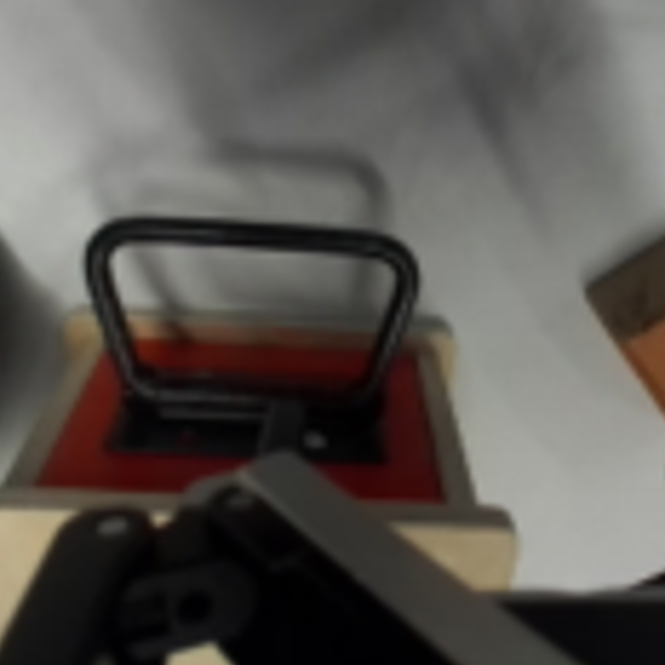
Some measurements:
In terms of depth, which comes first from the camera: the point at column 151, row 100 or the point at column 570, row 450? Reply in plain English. Going with the point at column 151, row 100.
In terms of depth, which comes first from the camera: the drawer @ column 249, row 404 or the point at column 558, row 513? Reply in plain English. Going with the drawer @ column 249, row 404.
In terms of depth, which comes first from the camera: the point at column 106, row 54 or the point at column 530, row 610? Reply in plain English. Going with the point at column 530, row 610.
